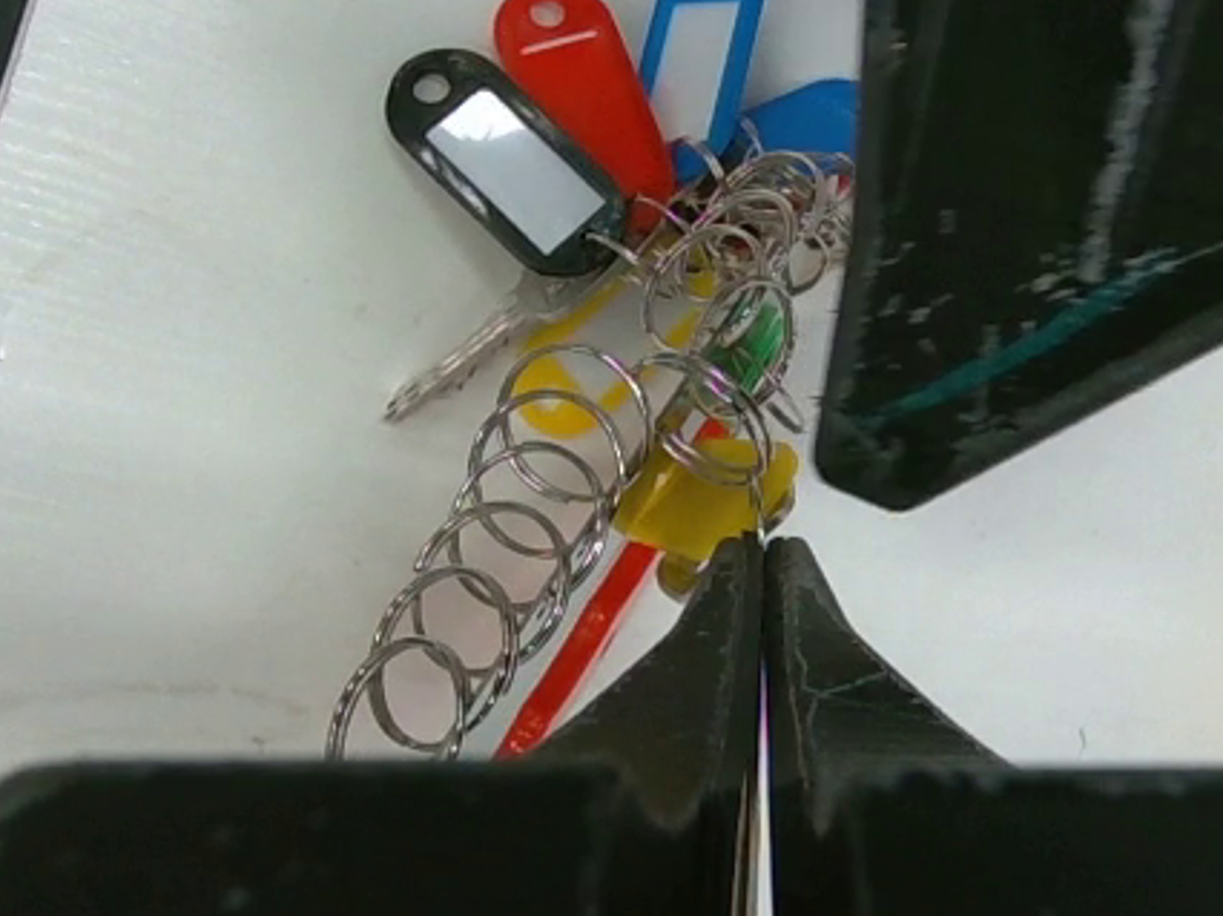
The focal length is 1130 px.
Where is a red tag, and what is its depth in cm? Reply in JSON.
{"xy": [561, 47], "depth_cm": 19.5}
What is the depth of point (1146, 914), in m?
0.03
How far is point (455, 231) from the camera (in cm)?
20.1
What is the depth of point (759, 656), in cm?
10.4
